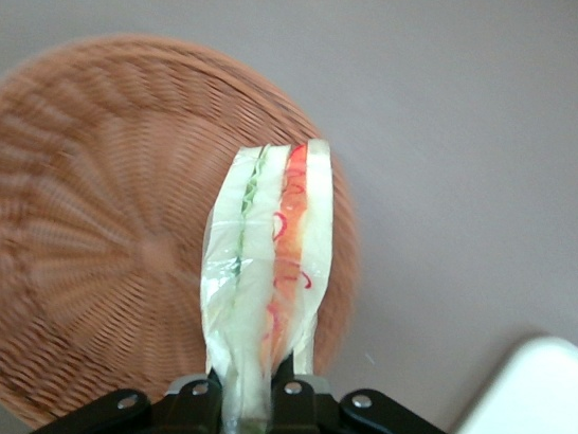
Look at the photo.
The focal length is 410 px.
round reddish-brown woven wicker basket position in the image ... (87, 231)
point (556, 231) distance from lens (millimeters) ... 332
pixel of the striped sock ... can't see any striped sock
